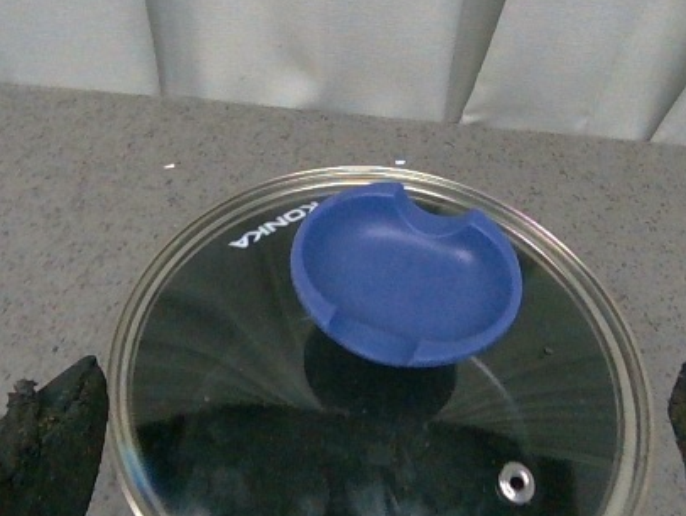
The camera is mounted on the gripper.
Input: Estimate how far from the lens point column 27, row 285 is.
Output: 33 cm.
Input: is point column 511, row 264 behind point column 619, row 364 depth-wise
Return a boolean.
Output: False
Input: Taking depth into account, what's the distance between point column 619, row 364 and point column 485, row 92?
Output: 24 cm.
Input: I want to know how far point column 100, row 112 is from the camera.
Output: 41 cm.
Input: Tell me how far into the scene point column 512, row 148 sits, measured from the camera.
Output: 42 cm.
